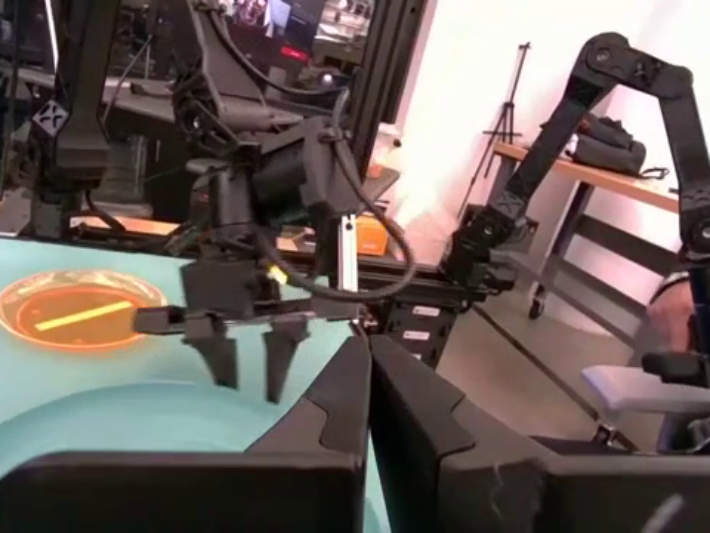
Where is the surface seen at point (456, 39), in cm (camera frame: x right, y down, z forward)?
(67.5, -152.8, 328.4)

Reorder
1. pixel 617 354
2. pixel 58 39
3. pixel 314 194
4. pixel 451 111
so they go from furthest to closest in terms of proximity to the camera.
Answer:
pixel 451 111
pixel 617 354
pixel 58 39
pixel 314 194

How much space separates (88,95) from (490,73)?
3306mm

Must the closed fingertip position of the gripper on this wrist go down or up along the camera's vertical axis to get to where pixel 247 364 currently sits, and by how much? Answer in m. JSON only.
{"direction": "down", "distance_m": 0.075}

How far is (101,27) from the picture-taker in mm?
487

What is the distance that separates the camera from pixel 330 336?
559 mm

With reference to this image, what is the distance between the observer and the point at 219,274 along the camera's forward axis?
0.331 meters

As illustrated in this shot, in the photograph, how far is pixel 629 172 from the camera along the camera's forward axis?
90.38 inches

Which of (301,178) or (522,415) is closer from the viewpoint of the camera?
(301,178)

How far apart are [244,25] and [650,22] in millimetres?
3072

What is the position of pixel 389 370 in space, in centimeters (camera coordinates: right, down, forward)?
(0.6, 1.8, 8.5)

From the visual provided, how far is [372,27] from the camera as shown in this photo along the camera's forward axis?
0.590 meters

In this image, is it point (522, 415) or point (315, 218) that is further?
point (522, 415)

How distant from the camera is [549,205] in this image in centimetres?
304.3

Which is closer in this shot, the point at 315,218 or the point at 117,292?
the point at 315,218

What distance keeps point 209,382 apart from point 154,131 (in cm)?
64.7

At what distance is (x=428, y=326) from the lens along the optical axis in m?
0.775

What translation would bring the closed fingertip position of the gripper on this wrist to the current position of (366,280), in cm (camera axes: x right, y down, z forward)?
(1.4, 0.2, 62.7)

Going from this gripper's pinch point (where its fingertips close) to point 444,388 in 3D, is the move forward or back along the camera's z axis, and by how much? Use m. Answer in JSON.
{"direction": "back", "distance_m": 0.032}

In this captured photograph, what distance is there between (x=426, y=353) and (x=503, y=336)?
6.623 ft

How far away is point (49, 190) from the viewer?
55.1 centimetres

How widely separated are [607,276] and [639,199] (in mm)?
826

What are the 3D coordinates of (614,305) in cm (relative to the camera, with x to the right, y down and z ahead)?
(124.5, 19.0, 239.0)

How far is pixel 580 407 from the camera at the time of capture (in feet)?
7.290

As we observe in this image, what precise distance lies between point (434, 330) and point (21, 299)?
570mm

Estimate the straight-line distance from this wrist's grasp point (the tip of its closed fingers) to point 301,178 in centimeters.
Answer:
26.0

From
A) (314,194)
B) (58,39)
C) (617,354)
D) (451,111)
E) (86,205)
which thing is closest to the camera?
(314,194)
